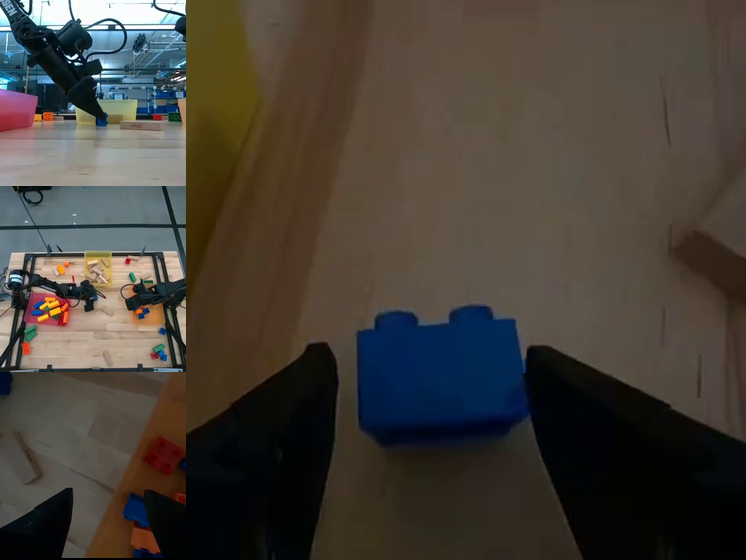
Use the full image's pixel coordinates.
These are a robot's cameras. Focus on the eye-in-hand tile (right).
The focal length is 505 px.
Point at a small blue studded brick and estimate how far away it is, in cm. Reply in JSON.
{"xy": [440, 374], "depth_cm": 9.6}
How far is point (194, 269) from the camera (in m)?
0.143
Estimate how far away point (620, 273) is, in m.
0.134
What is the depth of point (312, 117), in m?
0.163
